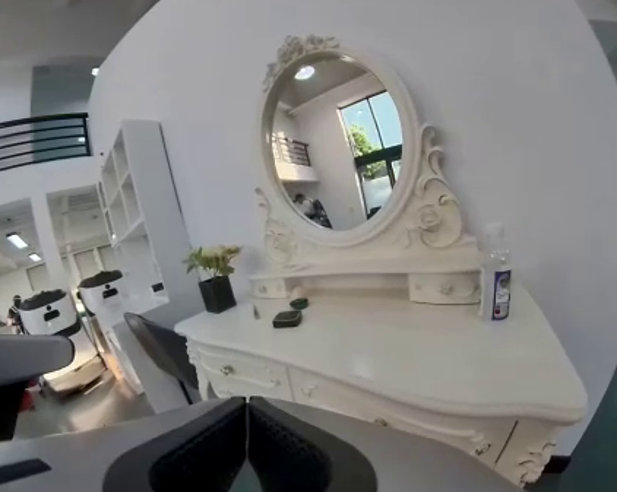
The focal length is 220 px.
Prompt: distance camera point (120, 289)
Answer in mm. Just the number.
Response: 1697

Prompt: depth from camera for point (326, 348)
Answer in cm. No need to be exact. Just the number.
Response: 40

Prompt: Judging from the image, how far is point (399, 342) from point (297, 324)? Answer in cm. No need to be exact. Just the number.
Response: 24

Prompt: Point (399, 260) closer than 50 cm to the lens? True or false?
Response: false

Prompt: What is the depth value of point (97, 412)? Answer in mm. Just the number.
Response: 933

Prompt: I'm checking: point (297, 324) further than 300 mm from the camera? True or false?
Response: true

